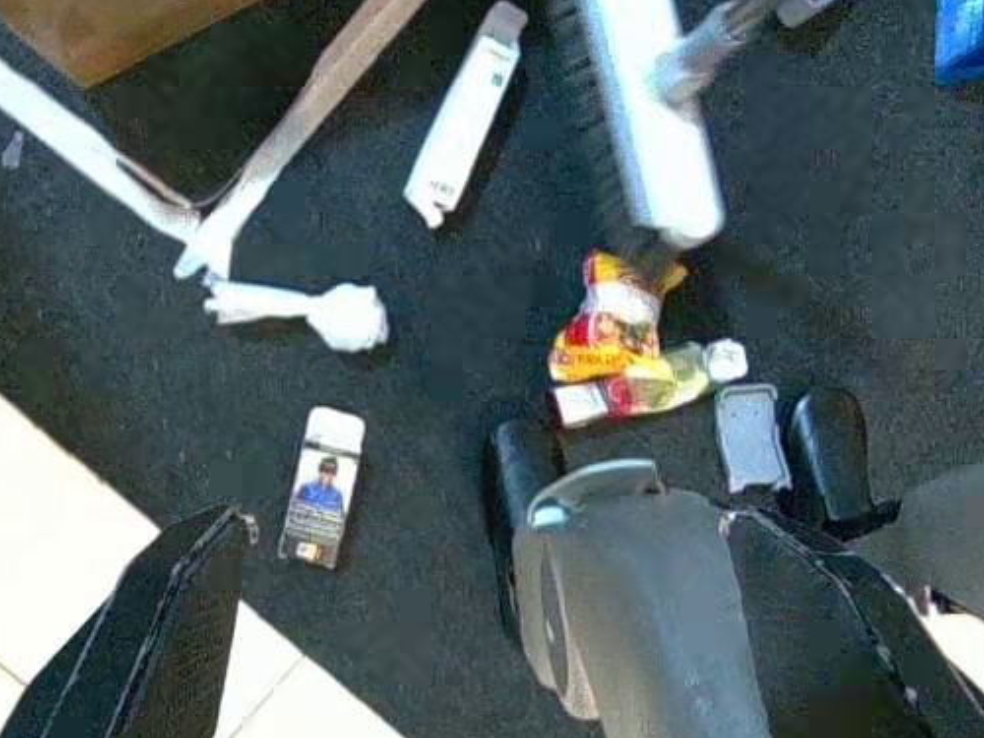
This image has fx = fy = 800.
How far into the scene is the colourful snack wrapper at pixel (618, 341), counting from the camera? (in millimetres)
The camera is 608 millimetres from the colourful snack wrapper at pixel (618, 341).
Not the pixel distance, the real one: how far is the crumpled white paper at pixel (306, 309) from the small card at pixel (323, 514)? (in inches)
Around 6.4 inches, point to point.
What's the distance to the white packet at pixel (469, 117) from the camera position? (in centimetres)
I'd estimate 59.8 centimetres.
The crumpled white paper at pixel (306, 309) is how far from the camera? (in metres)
The crumpled white paper at pixel (306, 309) sits about 0.621 metres away.
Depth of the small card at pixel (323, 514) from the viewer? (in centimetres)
About 63.7 centimetres.
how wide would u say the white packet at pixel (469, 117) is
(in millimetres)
It measures about 41 millimetres.
